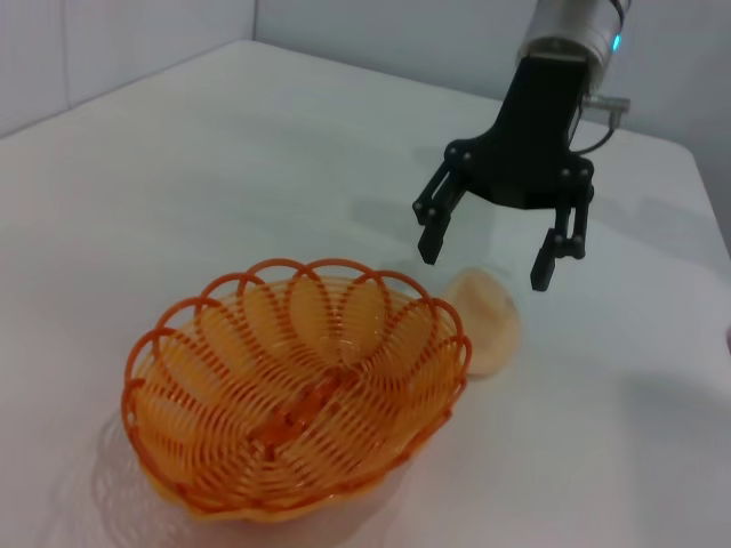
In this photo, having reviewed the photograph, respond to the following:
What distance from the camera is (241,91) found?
757 millimetres

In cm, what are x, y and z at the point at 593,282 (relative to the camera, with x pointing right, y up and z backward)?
(17.6, -0.4, -52.4)

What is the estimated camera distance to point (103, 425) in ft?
1.066

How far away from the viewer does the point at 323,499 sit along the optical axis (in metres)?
0.259

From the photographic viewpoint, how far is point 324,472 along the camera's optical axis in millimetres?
299

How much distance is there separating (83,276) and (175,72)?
417mm

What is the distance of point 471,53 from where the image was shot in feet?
2.908

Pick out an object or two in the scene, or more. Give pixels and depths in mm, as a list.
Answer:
- pastry (489,321): 437 mm
- basket (297,384): 346 mm

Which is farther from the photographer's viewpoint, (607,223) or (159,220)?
(607,223)

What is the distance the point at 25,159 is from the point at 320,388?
0.331 metres

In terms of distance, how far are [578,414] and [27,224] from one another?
1.186 feet

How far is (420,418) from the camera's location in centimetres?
31.6

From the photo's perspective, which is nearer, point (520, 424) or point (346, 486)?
point (346, 486)

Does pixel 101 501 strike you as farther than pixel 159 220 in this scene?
No

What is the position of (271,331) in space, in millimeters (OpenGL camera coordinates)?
(-45, -28, -358)

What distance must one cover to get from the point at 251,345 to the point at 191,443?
0.066 m

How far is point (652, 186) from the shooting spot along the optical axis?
2.380ft

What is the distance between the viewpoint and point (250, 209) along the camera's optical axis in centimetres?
52.9
